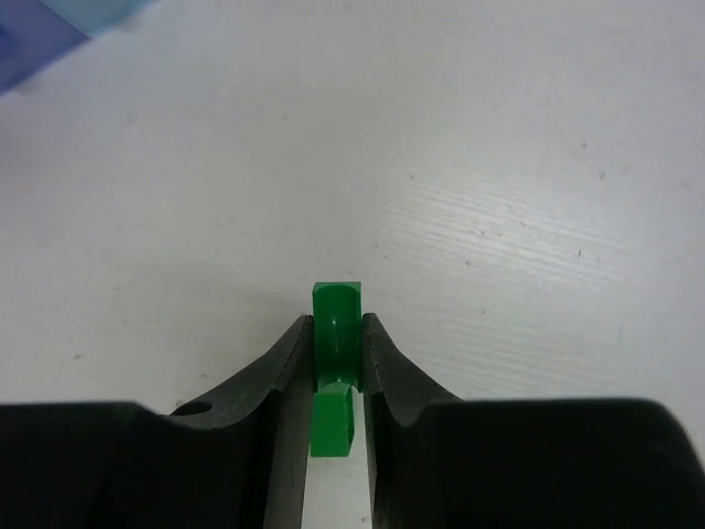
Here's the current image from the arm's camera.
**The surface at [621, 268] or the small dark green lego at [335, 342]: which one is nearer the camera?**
the small dark green lego at [335, 342]

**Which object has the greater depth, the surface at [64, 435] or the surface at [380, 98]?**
the surface at [380, 98]

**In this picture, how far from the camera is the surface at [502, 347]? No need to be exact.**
24 cm

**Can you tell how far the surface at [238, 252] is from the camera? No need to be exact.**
25 cm

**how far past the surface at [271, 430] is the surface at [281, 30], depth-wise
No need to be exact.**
19 cm

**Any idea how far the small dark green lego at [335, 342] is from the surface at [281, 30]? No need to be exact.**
20 cm

